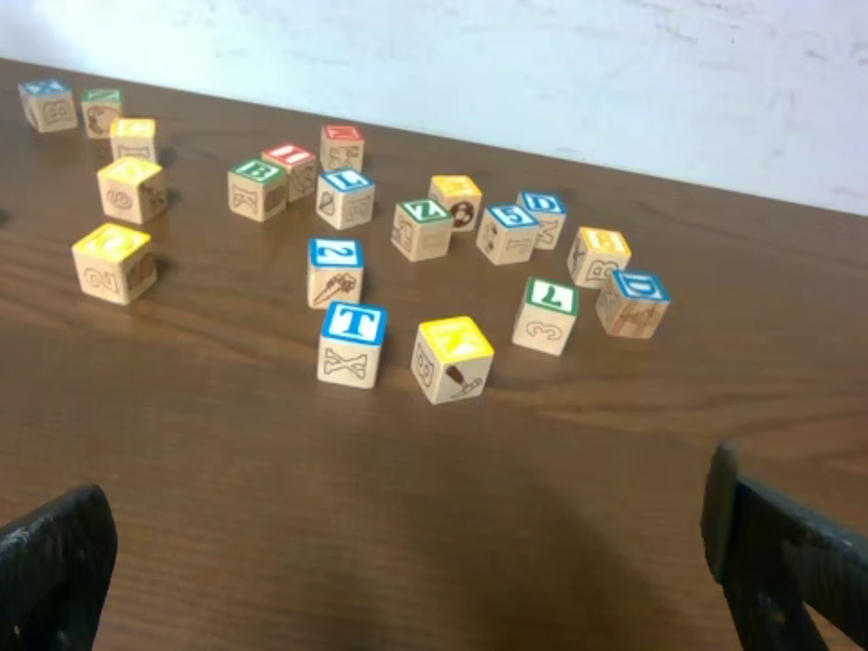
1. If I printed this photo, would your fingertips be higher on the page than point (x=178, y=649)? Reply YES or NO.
YES
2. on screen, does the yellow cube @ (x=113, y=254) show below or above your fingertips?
above
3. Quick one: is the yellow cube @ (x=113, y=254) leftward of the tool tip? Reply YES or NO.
YES
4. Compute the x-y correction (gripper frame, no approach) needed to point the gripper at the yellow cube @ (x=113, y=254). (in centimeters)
left 15.4, then down 2.4
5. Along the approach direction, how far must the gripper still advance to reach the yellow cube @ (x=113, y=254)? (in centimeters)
22.1
